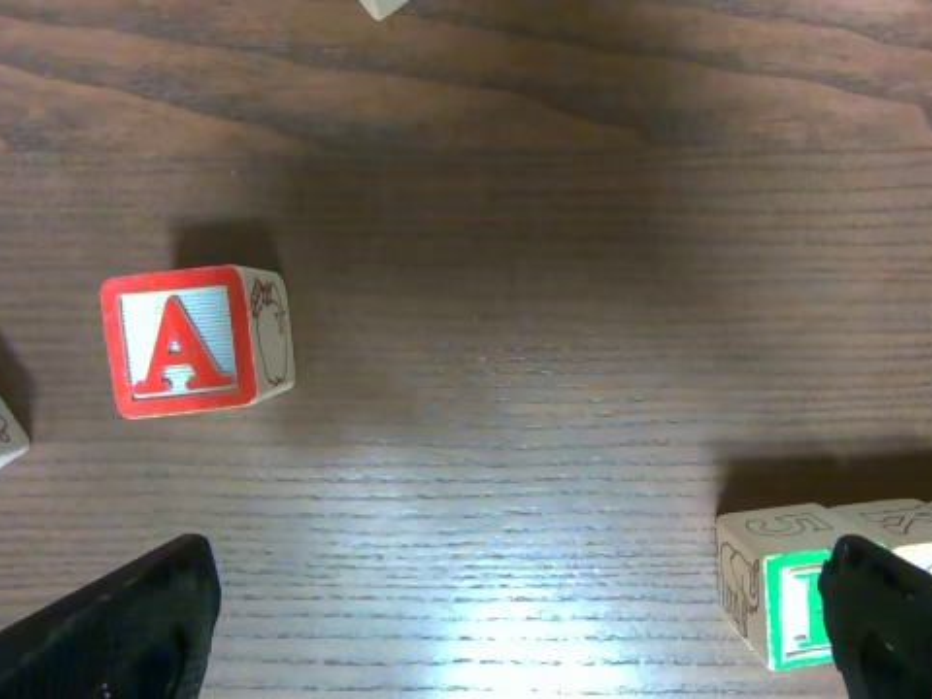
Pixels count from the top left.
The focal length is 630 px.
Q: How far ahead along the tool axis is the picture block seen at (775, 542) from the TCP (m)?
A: 0.044 m.
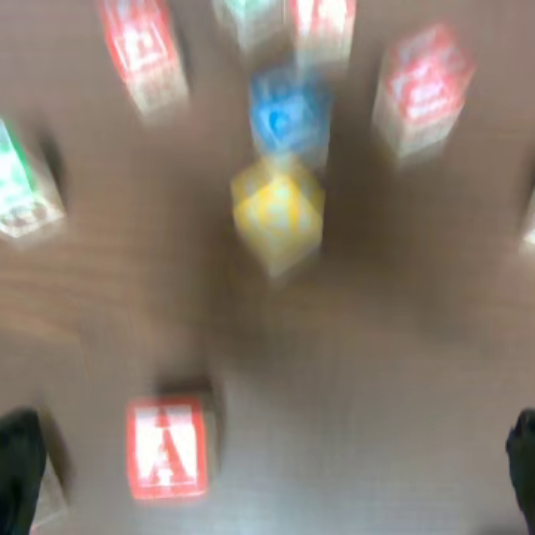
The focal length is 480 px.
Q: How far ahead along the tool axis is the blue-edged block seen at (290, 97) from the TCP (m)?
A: 0.172 m.
